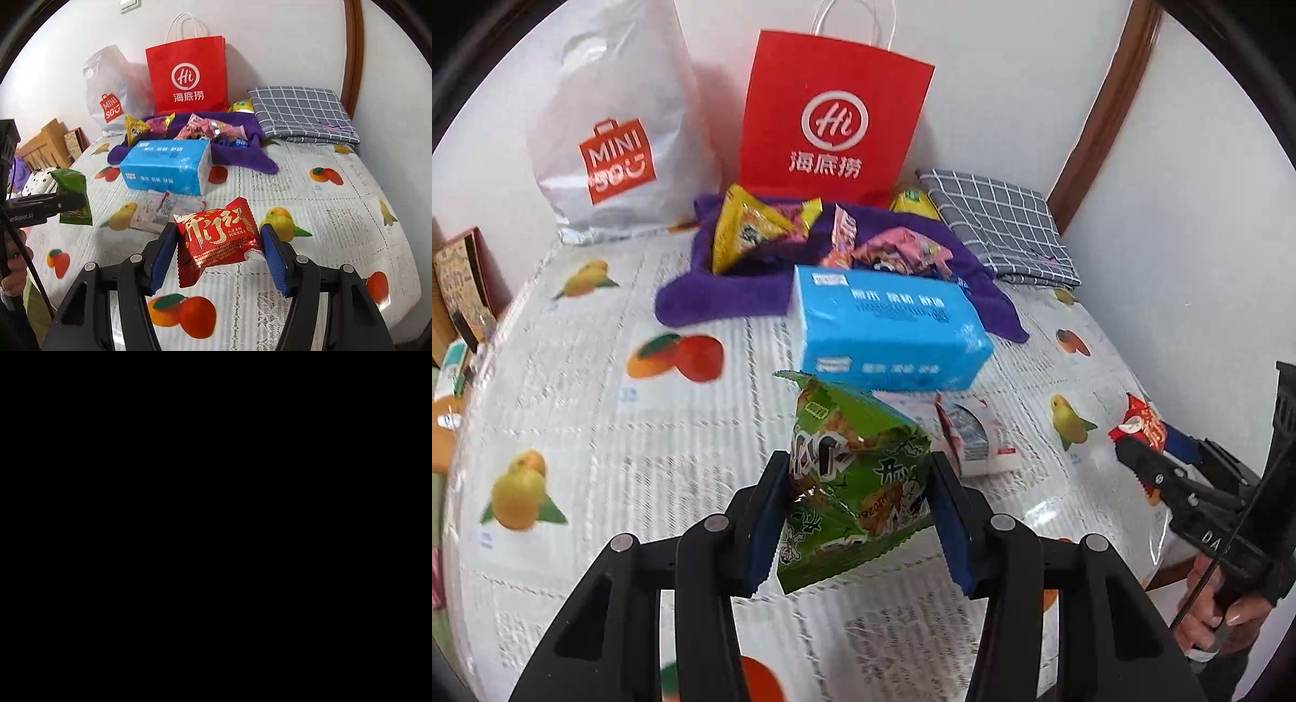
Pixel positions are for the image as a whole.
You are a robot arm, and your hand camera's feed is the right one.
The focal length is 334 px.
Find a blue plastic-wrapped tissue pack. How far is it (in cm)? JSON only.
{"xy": [891, 335], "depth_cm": 22.8}
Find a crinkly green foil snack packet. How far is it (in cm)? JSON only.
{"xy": [857, 480], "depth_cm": 8.9}
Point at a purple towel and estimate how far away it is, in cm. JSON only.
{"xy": [734, 291], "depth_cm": 26.2}
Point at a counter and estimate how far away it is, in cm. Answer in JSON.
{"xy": [594, 433], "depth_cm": 17.8}
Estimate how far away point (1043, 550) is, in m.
0.065
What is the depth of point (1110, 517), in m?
0.235
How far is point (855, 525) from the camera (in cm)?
9.2
